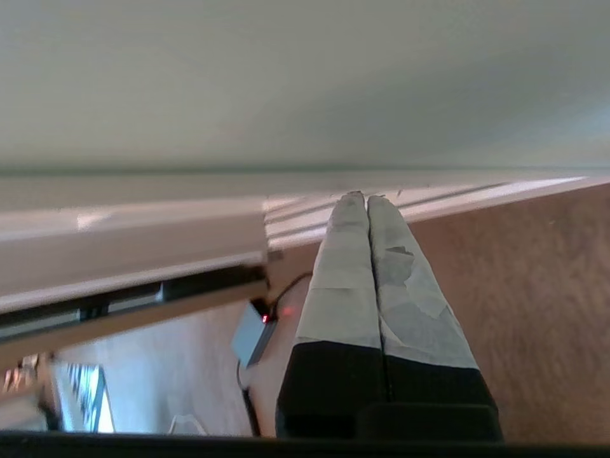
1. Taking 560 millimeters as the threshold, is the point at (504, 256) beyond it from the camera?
yes
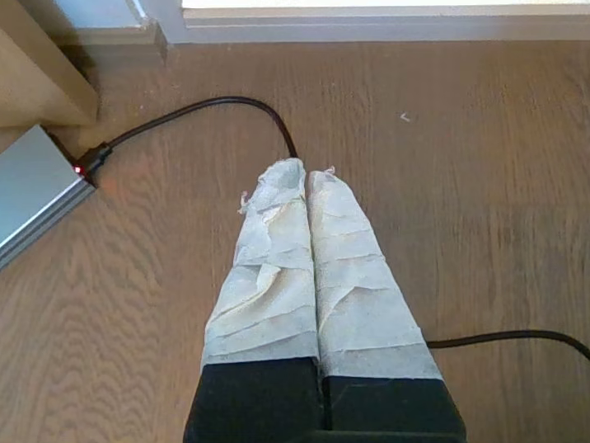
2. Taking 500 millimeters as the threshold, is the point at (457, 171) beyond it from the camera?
yes
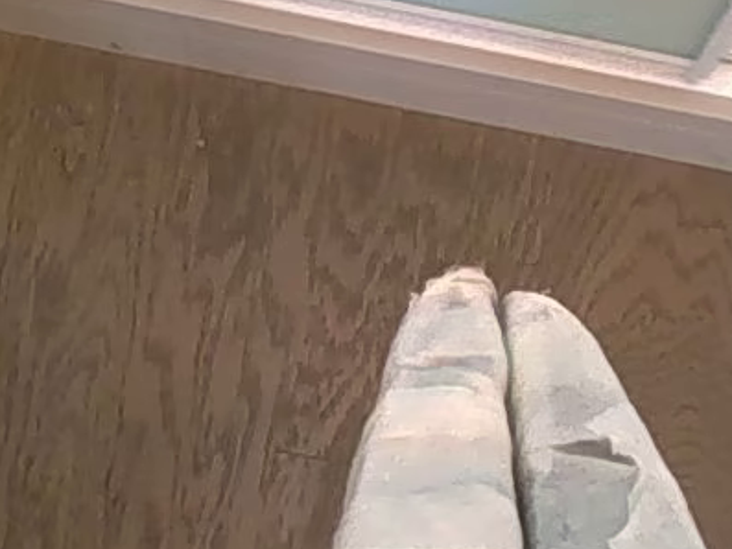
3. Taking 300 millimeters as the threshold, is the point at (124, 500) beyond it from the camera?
yes
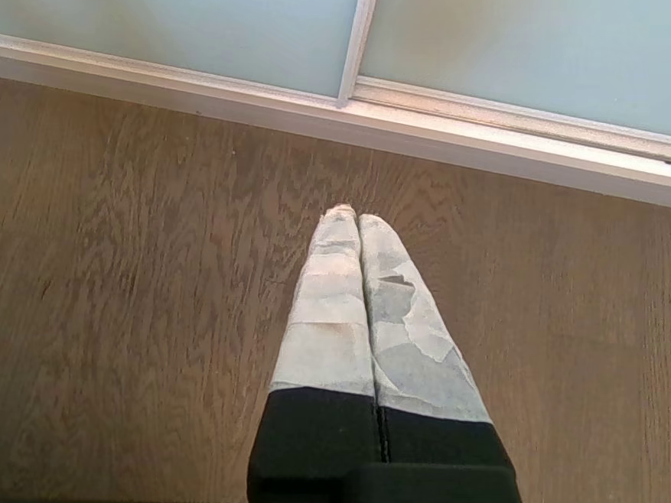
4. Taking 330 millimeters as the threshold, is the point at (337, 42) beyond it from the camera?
yes
